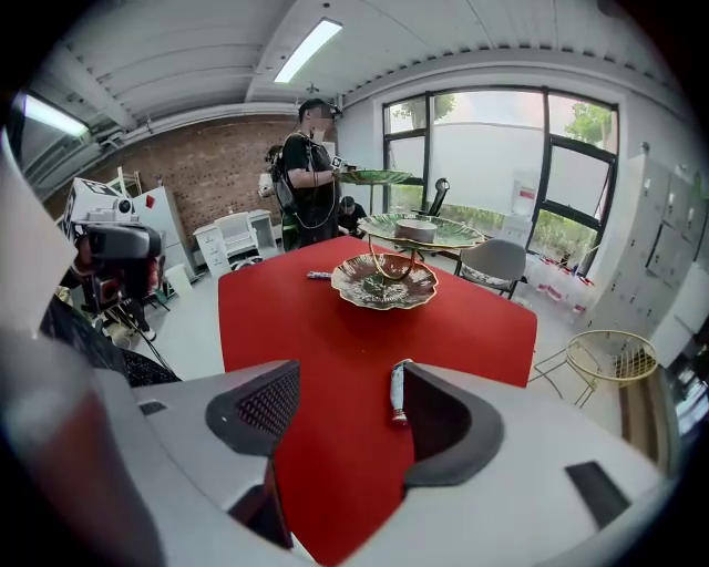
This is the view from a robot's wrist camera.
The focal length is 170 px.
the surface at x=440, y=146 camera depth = 7 feet
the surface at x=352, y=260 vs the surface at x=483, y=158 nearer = the surface at x=352, y=260
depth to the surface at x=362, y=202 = 11 feet
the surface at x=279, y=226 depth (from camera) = 11 feet
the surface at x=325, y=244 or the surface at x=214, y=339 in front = the surface at x=325, y=244
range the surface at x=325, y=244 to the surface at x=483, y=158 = 9 feet
